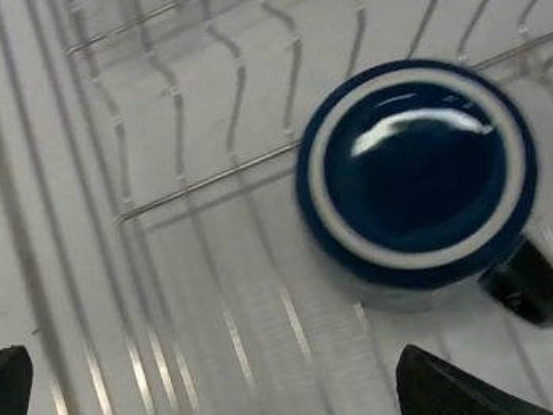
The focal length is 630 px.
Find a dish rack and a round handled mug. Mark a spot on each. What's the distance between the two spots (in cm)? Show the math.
Dish rack: pixel (222, 380), depth ≈ 33.2 cm
Round handled mug: pixel (416, 176), depth ≈ 21.3 cm
Offset across the image ≈ 11.0 cm
Depth offset = 33.2 − 21.3 = 11.9 cm
Total distance = √(offset across the image² + depth offset²) = √(11.0² + 11.9²) = 16.2 cm
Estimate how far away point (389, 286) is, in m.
0.215
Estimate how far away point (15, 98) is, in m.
0.394
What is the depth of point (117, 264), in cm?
35.8
